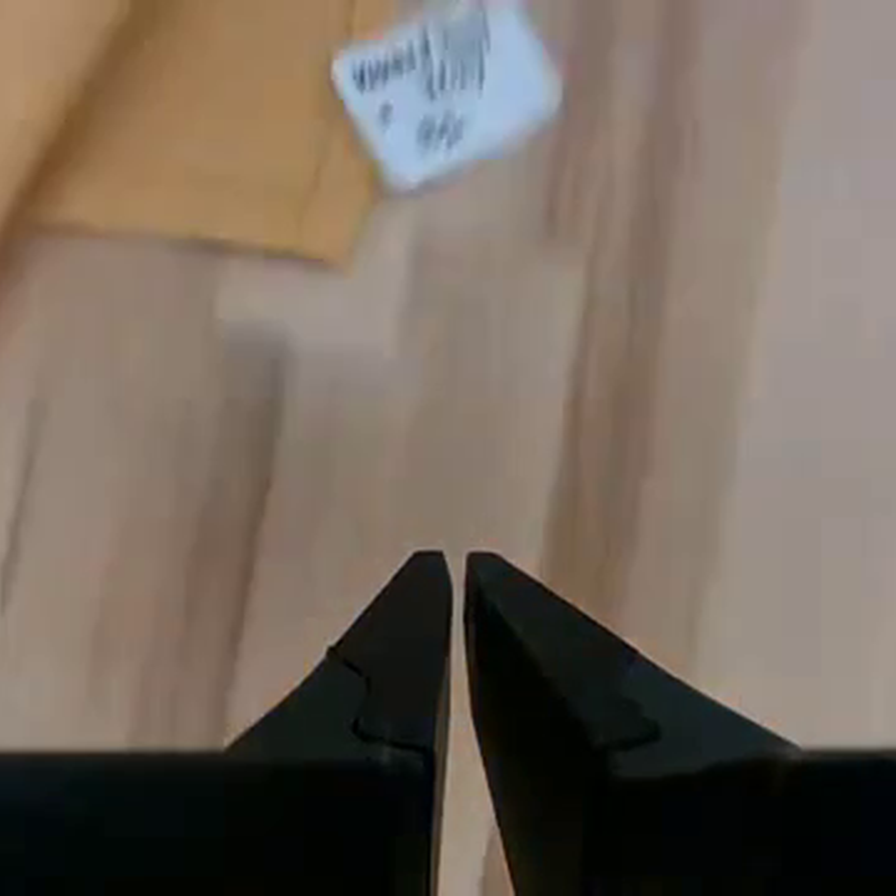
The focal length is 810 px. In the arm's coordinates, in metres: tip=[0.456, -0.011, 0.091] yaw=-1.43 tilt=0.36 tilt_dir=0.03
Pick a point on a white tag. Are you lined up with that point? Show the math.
White tag: at (451, 88)
Where the gripper would land: (419, 539)
Gap right in the picture ≈ 0.007 m
Gap up in the picture ≈ 0.108 m
Picture right, in the arm's axes = (cos(yaw), sin(yaw)) = (cos(-1.43), sin(-1.43)) = (0.140, -0.990)
Picture up, in the arm's axes = (-sin(yaw), cos(yaw)) = (0.990, 0.140)
Move = gap right × picture right + gap up × picture up = 0.007 × (0.140, -0.990) + 0.108 × (0.990, 0.140) = (0.108, 0.008) m
Goal = tip + move = (0.456, -0.011) + (0.108, 0.008) = (0.564, -0.003) m
Distance to move = √(0.108² + 0.008²) = 0.108 m
Lined up (within 0.02 m)? 0.108 ≥ 0.02, so no
